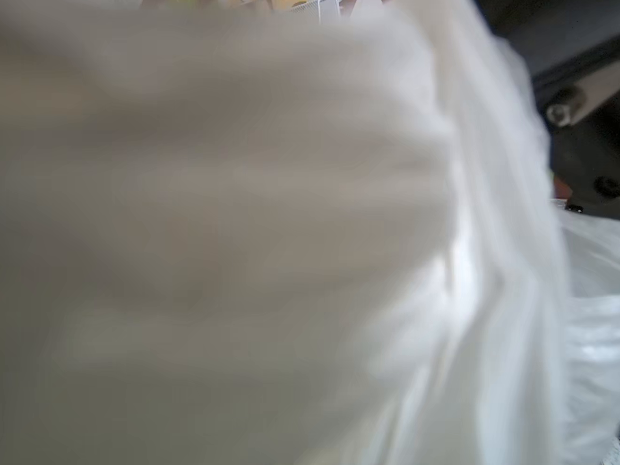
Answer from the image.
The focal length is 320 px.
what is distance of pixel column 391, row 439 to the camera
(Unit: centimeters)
5.1 centimeters

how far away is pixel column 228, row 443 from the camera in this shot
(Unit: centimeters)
5.7 centimeters

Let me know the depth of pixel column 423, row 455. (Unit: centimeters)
5.0 centimeters

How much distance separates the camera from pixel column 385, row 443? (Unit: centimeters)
5.1 centimeters

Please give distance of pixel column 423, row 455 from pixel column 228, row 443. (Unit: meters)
0.033 meters

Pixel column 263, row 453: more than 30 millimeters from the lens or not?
yes

